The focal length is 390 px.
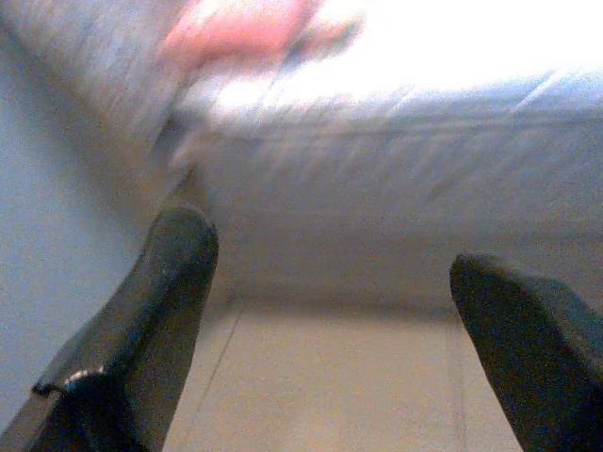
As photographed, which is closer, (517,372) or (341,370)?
(517,372)

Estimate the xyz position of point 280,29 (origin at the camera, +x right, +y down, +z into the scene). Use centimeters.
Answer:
(-4.6, -35.4, 68.2)

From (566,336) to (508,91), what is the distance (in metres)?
0.639

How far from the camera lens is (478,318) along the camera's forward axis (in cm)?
9.1

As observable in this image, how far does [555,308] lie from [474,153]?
0.638 meters

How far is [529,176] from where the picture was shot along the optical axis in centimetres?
64.1

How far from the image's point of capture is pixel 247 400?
810 millimetres

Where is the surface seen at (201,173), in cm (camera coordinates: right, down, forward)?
(-22.0, -11.1, 80.4)

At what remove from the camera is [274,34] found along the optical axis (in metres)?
0.686

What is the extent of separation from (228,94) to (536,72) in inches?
19.81

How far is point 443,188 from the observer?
69.4 cm

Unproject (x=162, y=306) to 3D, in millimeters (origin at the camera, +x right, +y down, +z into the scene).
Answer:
(-25, 14, 66)

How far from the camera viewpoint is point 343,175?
0.718 meters

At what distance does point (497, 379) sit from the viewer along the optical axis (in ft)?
0.271

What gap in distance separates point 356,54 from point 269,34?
0.530 feet

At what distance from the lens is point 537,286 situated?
0.074 metres

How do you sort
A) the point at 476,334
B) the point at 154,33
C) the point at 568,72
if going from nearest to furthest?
the point at 476,334, the point at 568,72, the point at 154,33

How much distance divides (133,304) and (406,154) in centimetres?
65.5

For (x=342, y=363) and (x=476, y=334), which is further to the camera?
(x=342, y=363)

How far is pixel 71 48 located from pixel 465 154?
0.698 metres

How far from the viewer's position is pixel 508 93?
0.594 metres

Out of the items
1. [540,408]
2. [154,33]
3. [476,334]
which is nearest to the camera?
[540,408]
